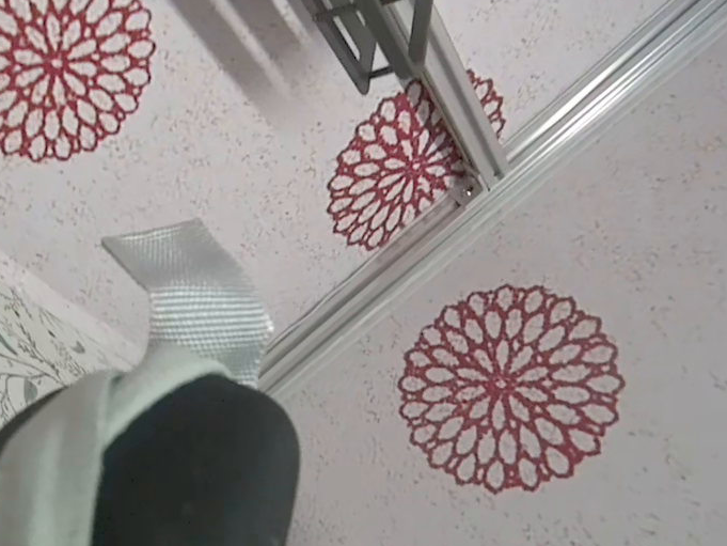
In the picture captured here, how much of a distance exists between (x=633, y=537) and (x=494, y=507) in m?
0.114

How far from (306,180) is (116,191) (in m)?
0.205

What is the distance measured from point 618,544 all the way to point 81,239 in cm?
54.0

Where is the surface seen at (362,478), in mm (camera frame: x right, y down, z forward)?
(-9, 214, 821)

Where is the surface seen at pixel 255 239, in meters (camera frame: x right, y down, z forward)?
(-0.120, -0.033, 0.771)

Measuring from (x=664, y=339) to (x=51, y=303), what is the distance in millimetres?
568

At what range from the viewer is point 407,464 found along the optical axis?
2.655ft

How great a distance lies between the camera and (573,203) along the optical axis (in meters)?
0.869

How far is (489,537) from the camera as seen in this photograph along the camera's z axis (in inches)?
29.51

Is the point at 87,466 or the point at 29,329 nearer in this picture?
the point at 87,466

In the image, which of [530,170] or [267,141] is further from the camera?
[530,170]

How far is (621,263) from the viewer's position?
820 mm

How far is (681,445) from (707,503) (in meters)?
0.049

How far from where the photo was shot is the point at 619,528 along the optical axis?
28.13 inches

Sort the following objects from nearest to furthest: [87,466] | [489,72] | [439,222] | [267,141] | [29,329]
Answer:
1. [87,466]
2. [29,329]
3. [267,141]
4. [489,72]
5. [439,222]

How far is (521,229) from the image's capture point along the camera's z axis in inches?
34.55

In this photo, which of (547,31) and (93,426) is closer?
(93,426)

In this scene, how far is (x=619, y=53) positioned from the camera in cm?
87.7

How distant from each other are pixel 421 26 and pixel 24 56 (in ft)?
0.994

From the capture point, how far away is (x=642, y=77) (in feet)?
2.874

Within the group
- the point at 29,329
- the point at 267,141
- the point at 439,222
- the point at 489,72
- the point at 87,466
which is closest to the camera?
the point at 87,466

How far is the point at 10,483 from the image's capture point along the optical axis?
0.221 ft

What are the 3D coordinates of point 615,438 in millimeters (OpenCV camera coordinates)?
(214, 145, 749)
